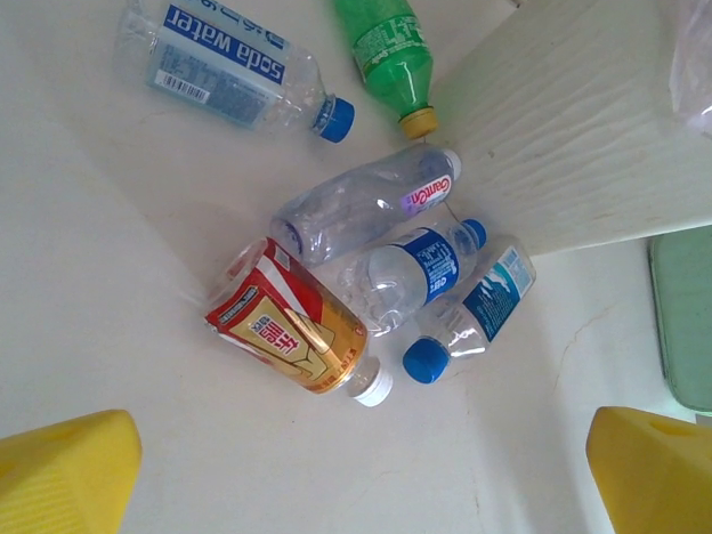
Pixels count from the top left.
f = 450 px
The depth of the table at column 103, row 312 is 259 mm.
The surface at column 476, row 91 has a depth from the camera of 376 mm.
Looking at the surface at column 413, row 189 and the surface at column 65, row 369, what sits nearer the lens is the surface at column 65, row 369.
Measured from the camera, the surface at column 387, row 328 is 313 mm away.
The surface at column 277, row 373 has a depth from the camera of 308 mm.
